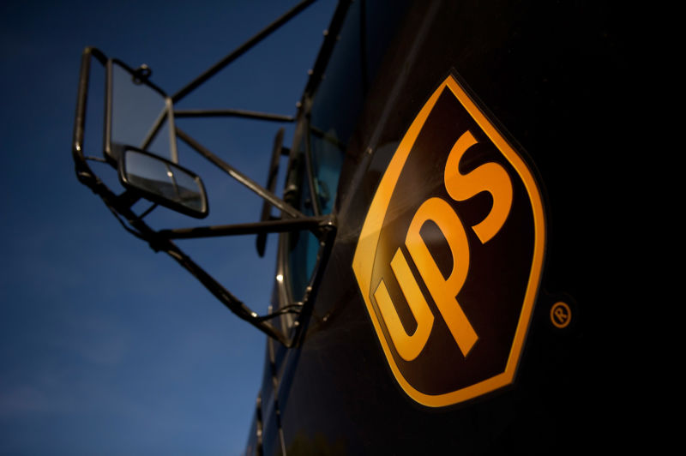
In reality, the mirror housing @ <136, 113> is 0.17 meters wide.
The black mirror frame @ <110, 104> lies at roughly 1.24 meters from the camera.
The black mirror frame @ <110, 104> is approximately 0.15 meters in width.
